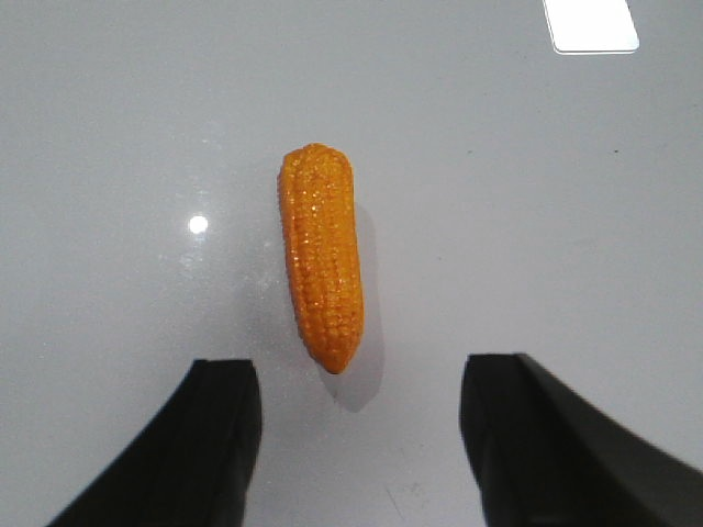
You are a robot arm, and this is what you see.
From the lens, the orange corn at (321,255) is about 29 centimetres away.
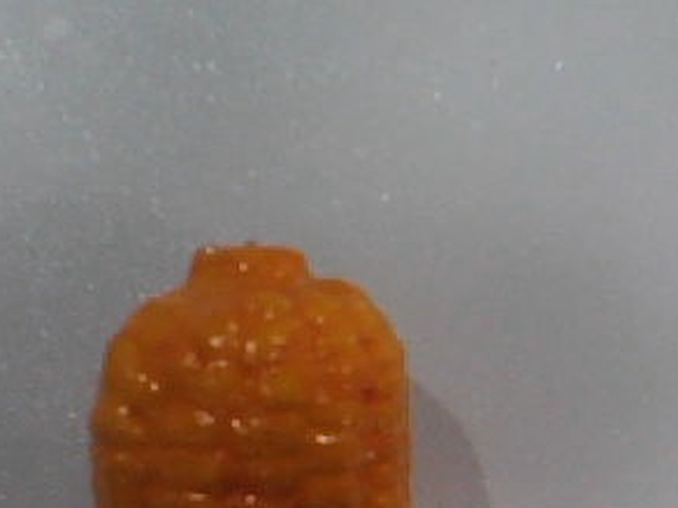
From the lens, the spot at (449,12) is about 20 centimetres away.
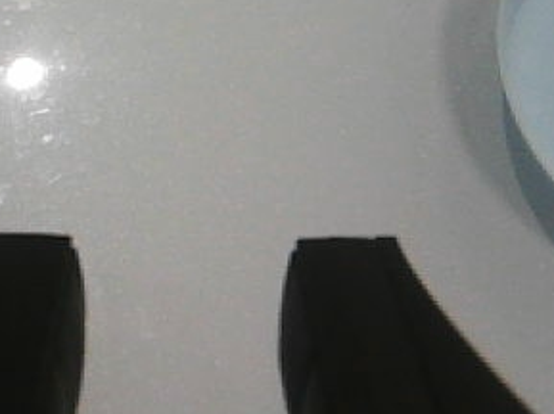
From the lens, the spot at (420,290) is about 11 centimetres away.
